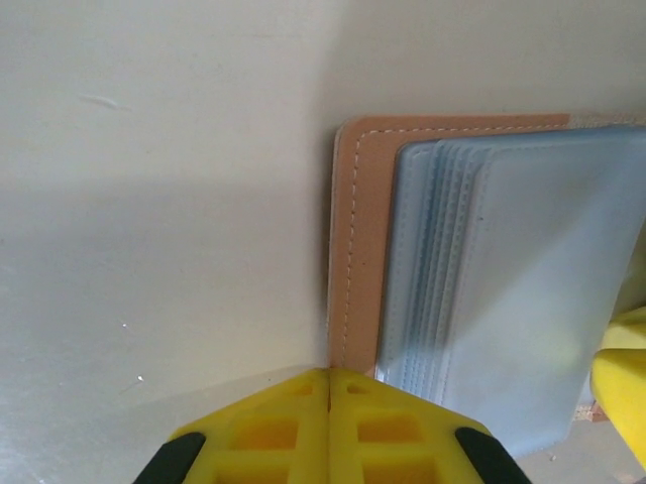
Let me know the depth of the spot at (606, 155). 0.087 metres
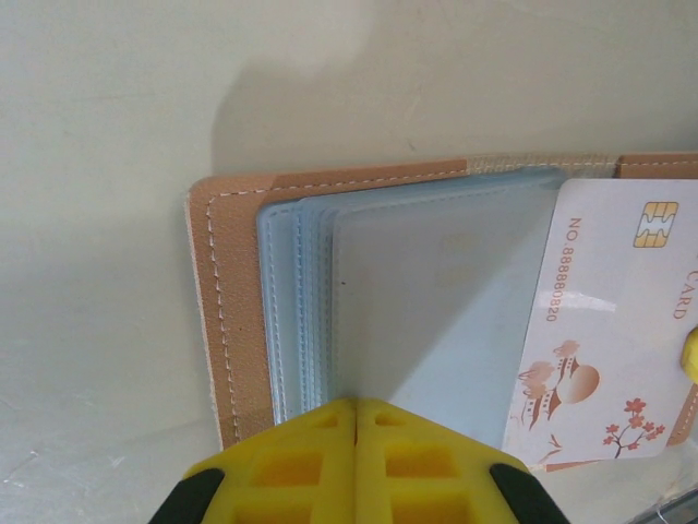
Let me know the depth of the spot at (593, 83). 0.104 metres
